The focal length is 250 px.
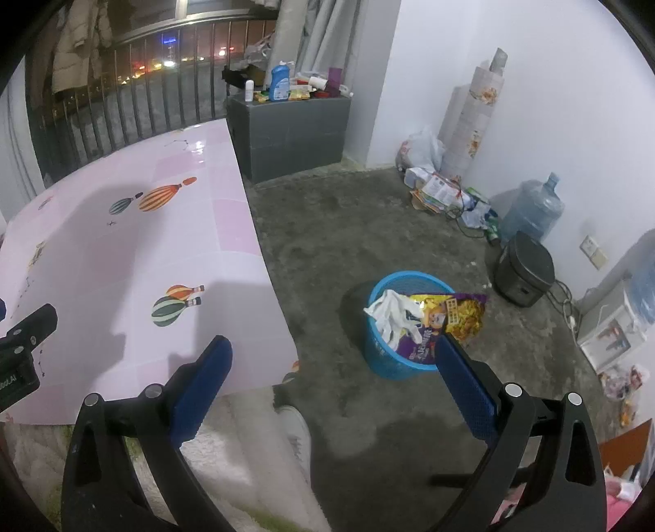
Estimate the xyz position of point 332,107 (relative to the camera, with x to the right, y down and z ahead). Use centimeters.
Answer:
(-1.1, -78.9, 101.8)

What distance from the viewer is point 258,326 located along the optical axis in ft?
0.567

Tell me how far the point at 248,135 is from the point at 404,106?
2.707ft

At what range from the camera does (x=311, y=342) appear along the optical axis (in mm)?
644

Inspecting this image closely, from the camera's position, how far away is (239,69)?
1235mm

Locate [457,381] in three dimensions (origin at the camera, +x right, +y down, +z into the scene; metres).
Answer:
(0.047, 0.043, 0.081)

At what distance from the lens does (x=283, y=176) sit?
1166 millimetres

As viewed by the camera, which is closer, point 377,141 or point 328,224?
point 328,224

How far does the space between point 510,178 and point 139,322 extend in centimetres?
150.5

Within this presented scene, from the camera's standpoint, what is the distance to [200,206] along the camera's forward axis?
9.48 inches

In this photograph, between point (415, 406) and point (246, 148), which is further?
point (246, 148)

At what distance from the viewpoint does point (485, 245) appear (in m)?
1.023

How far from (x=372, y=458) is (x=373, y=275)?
56.4cm

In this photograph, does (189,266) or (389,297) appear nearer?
(189,266)

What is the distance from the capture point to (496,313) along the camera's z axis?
0.775 m

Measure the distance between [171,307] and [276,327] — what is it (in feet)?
0.280

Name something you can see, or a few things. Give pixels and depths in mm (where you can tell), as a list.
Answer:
- grey cabinet (295,127): 995 mm
- shoe (295,434): 419 mm
- dark cooker (524,270): 697 mm
- blue plastic basket (385,360): 495 mm
- water jug (532,209)
- purple-and-yellow snack bag (442,321): 444 mm

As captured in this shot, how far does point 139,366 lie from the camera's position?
12.6 centimetres
